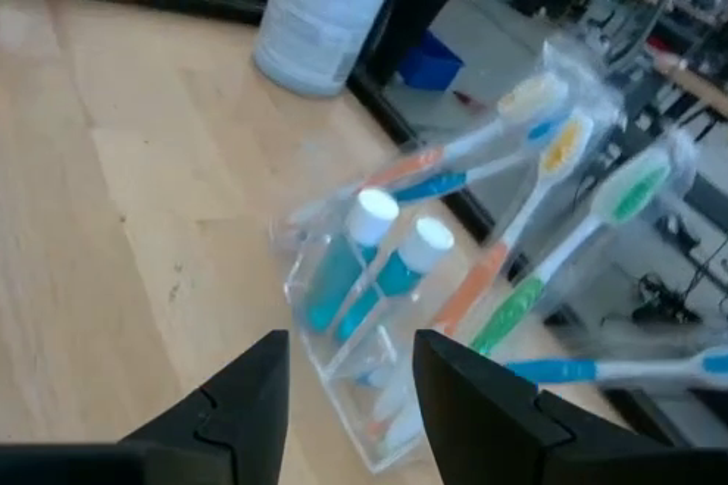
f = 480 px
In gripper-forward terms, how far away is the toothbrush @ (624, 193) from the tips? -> That'd be 8.1 cm.
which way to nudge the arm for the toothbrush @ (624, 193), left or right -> Right, judging by the image.
